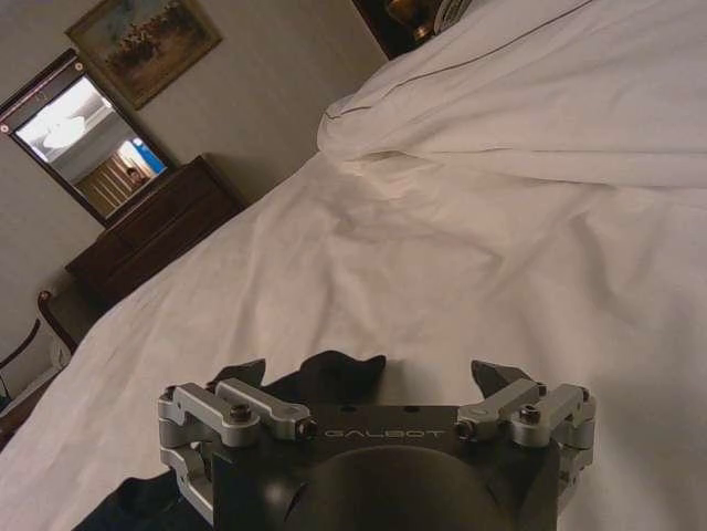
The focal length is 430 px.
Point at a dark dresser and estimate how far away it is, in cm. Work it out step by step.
Pixel: (190, 204)
Edges: (80, 284), (219, 180)
Size in the image = √((219 − 80)² + (284 − 180)²) = 174 px
Actual size ≈ 112.5 cm
Distance = focal length × actual size ÷ size in the image = 430 × 112.5 ÷ 174 = 278.0 cm
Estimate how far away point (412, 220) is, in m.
0.559
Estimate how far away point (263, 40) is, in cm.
303.8
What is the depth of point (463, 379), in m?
0.269
